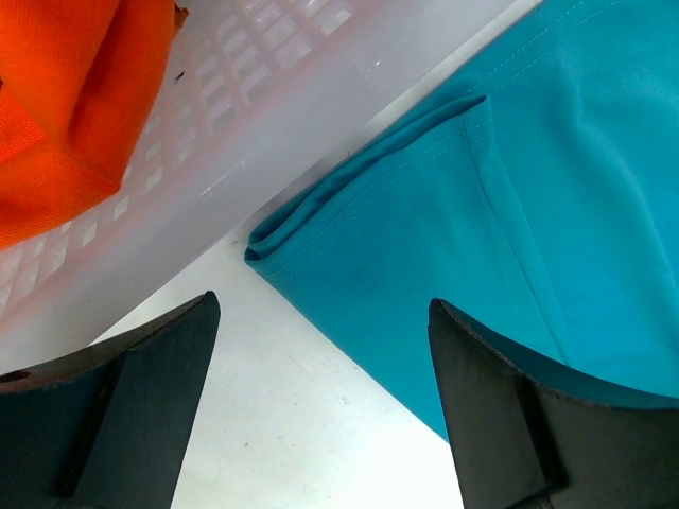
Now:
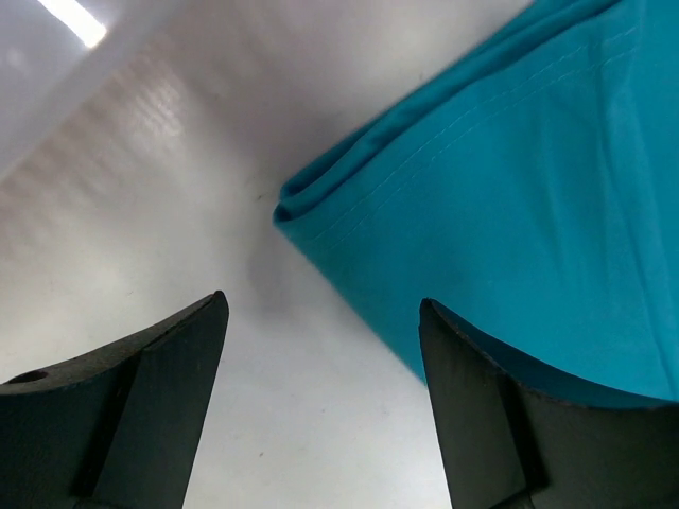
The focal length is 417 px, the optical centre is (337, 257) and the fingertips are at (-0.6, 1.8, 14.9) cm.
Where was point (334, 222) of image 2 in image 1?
[290, 259]
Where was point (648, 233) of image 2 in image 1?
[529, 251]
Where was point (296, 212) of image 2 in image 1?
[262, 254]
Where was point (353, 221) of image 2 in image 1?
[305, 257]
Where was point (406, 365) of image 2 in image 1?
[359, 364]
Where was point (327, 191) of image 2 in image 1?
[284, 237]
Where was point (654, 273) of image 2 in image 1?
[538, 280]
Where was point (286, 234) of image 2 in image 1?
[255, 270]
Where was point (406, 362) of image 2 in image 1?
[359, 361]
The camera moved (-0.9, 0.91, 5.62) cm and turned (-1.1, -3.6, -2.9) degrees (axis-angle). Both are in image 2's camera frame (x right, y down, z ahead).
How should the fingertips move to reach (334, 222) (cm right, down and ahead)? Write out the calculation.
Same point in image 1: (290, 259)
Lens distortion: small
Without the rotation = (290, 259) rotated by (1.1, 3.6, 2.9) degrees = (317, 249)
Shift in y = 249 - 222 = 27 px
Pixels from centre = 249 - 257 = -8 px
Depth = (focal length * move down - pixels from centre * move ahead) / shift = (417 * 0.91 - (-8) * 5.62) / 27 = (379.47 - (-44.96)) / 27 = 424.43 / 27 = 15.7 cm
Right of the camera = (x - centre x) * depth / focal length = (334 - 337) * 15.7 / 417 = -0.1 cm
Down from the camera = (y - centre y) * depth / focal length = (222 - 257) * 15.7 / 417 = -1.3 cm
From the fingertips = (right, down, depth) - fingertips = (-0.1, -1.3, 15.7) - (-0.6, 1.8, 14.9) = (0.5, -3.1, 0.8) cm
Between the fingers? no
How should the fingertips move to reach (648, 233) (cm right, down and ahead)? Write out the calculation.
Same point in image 1: (529, 251)
Lens distortion: small
Without the rotation = (529, 251) rotated by (1.1, 3.6, 2.9) degrees = (562, 253)
Shift in x = 562 - 648 = -86 px
Pixels from centre = 562 - 337 = 225 px
Depth = (focal length * move right - pixels from centre * move ahead) / shift = (417 * (-0.9) - 225 * 5.62) / (-86) = (-375.3 - 1264.5) / (-86) = -1639.8 / (-86) = 19.1 cm
Right of the camera ≈ 14.5 cm
Down from the camera ≈ -1.1 cm
From the fingertips = (right, down, depth) - fingertips = (14.5, -1.1, 19.1) - (-0.6, 1.8, 14.9) = (15.1, -2.9, 4.2) cm
Between the fingers? no
